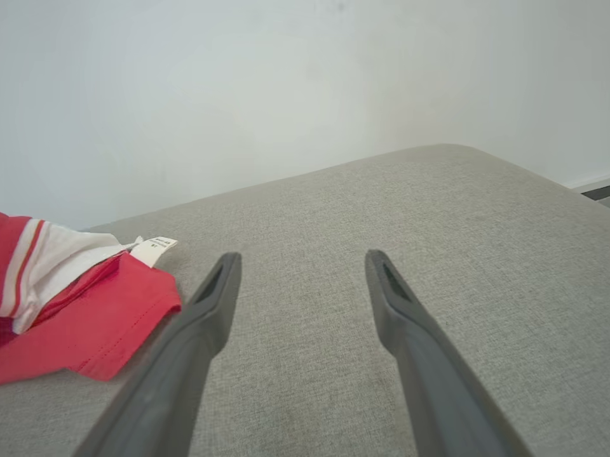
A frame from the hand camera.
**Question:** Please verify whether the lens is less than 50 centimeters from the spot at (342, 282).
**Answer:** Yes.

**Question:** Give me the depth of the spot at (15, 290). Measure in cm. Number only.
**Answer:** 23.5

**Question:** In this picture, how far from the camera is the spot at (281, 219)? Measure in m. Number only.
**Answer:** 0.330

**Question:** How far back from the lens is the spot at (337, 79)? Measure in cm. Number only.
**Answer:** 56.1

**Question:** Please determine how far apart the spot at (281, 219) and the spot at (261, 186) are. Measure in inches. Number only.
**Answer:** 5.2

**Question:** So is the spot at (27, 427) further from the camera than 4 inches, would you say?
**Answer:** Yes.

